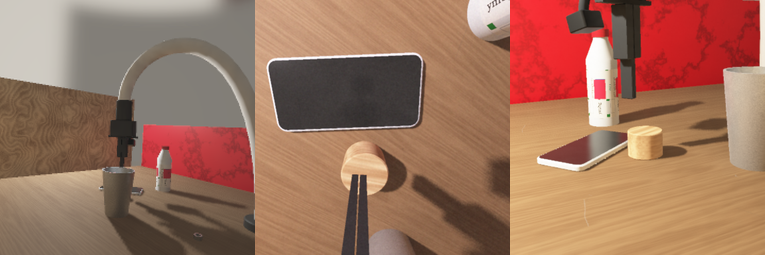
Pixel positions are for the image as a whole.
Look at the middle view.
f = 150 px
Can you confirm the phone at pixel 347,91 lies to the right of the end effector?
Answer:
No
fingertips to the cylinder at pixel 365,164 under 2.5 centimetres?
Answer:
No
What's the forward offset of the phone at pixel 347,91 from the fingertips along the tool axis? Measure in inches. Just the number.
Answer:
2.7
